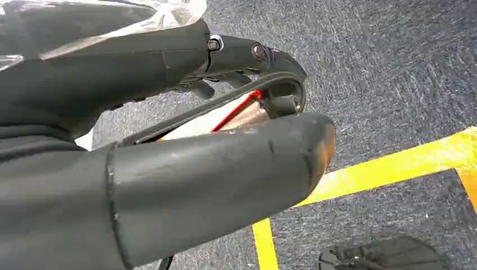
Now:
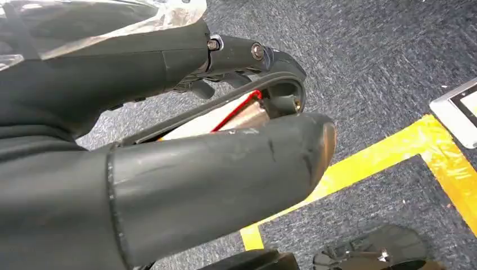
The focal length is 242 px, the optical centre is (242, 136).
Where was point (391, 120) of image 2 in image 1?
[428, 126]
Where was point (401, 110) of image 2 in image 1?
[442, 117]
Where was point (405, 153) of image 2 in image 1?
[438, 165]
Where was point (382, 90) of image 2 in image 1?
[424, 92]
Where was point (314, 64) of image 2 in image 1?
[351, 54]
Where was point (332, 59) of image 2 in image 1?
[373, 50]
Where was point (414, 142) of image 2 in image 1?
[451, 155]
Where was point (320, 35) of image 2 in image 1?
[363, 20]
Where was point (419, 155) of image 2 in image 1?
[454, 170]
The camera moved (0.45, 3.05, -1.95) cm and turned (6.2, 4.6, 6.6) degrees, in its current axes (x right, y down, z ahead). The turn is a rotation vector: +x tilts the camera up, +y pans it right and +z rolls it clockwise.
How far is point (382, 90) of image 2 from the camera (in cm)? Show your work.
In image 1: (424, 92)
Lens distortion: small
With the camera's turn undone = (424, 92) rotated by (-6.2, -4.6, -6.6) degrees = (388, 102)
Shift in y = 102 - 90 = 12 px
Pixels from centre = 102 - 136 = -34 px
Depth = (focal length * move down - pixels from centre * move ahead) / shift = (242 * 3.05 - (-34) * (-1.95)) / 12 = (738.1 - 66.3) / 12 = 671.8 / 12 = 56.0 cm
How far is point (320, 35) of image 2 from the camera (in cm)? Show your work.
In image 1: (363, 20)
Lens distortion: small
With the camera's turn undone = (363, 20) rotated by (-6.2, -4.6, -6.6) degrees = (323, 43)
Shift in y = 43 - 35 = 8 px, too small to triangulate
Depth by eye ~ 68.2 cm
